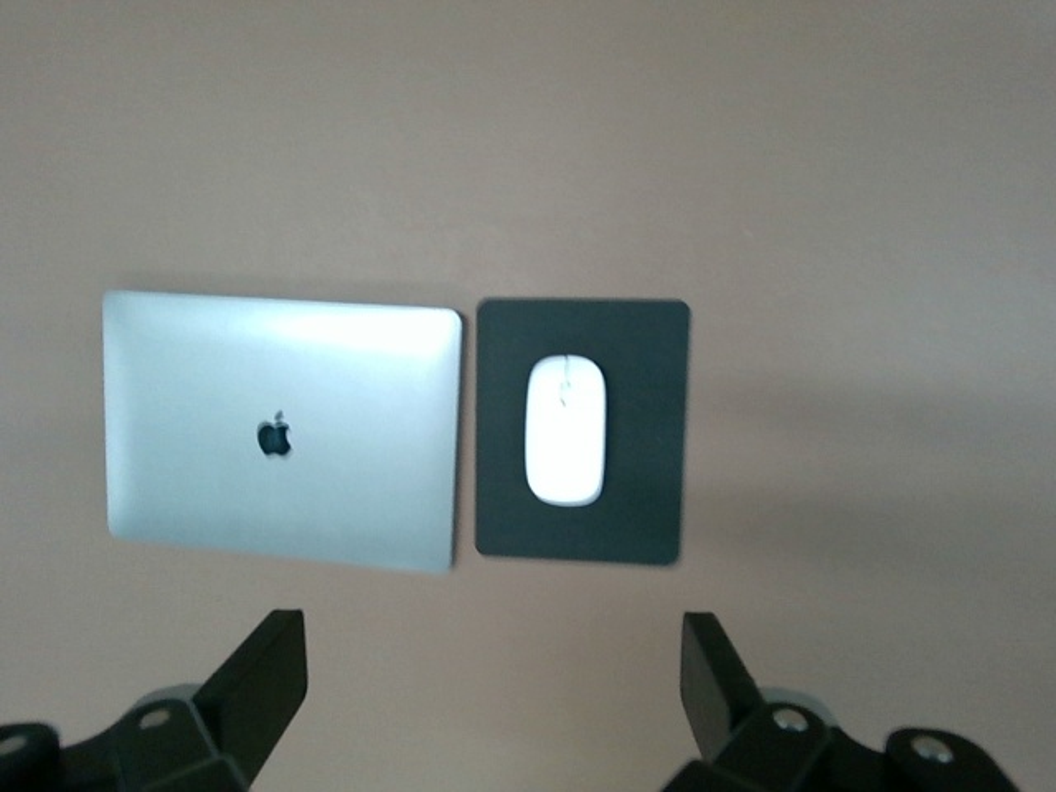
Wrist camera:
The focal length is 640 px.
[INFO] the white mouse max extent: 11.7cm
[INFO] range the silver laptop at (x=281, y=428) to the white mouse at (x=566, y=383): 23.6cm
[INFO] the white mouse measured width: 6.1cm
